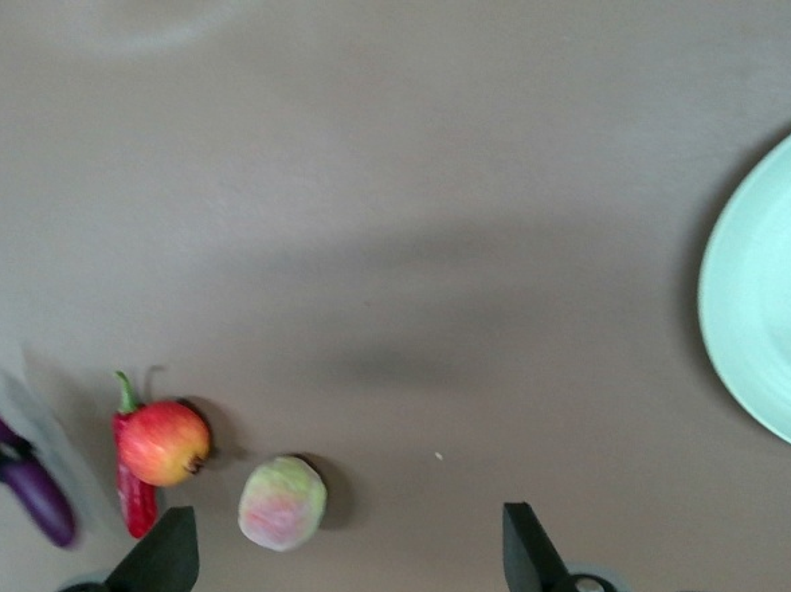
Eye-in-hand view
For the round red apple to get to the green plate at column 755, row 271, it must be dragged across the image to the right.
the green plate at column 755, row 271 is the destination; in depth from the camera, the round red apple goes closer
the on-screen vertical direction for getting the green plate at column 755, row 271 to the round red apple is down
